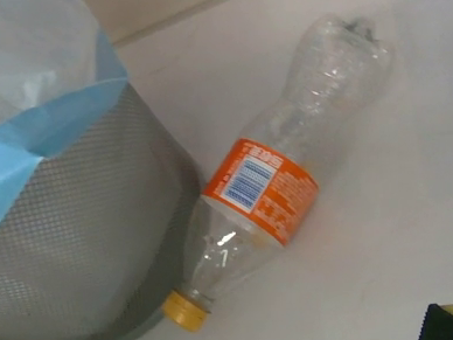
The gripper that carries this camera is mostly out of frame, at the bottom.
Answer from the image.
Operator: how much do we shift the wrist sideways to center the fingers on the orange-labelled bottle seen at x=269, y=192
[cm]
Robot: Approximately 4.8 cm to the right.
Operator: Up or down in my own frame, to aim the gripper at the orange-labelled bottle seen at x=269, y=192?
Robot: Go down.
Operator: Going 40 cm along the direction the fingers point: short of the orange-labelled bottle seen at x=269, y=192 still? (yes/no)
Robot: No.
